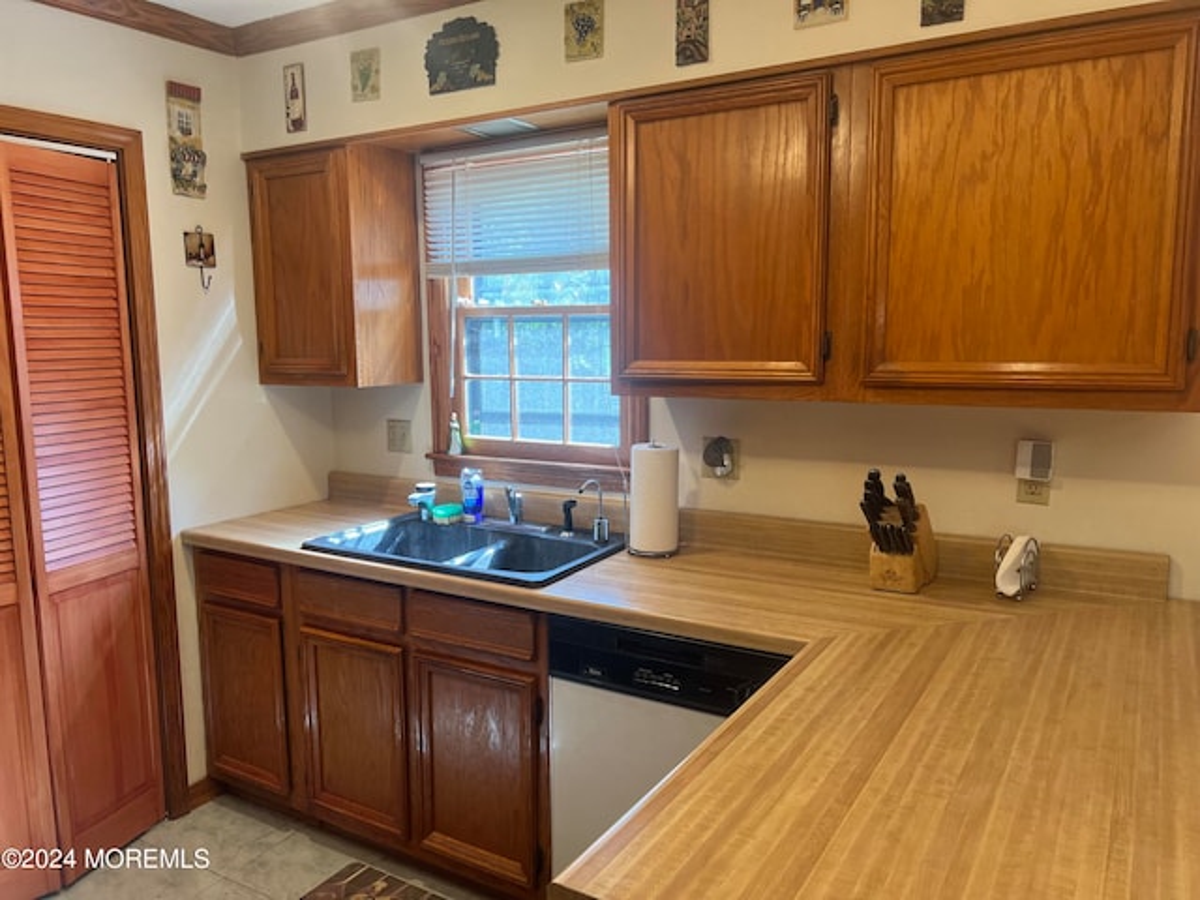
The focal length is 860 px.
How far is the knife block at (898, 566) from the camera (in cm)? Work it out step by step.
Edges: (918, 505), (917, 593)
Physical span ≈ 20.3 cm
Apparent span = √((918 − 917)² + (593 − 505)²) = 88 px
Distance = focal length × physical span ÷ apparent span = 860 × 20.3 ÷ 88 = 198.4 cm
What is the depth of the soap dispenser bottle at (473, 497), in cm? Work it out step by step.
Edges: (472, 467), (472, 520)
Physical span ≈ 17.1 cm
Apparent span = 520 − 467 = 53 px
Distance = focal length × physical span ÷ apparent span = 860 × 17.1 ÷ 53 = 277.5 cm
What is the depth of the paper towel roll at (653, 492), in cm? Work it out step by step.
Edges: (653, 443), (653, 557)
Physical span ≈ 30.6 cm
Apparent span = 557 − 443 = 114 px
Distance = focal length × physical span ÷ apparent span = 860 × 30.6 ÷ 114 = 230.8 cm
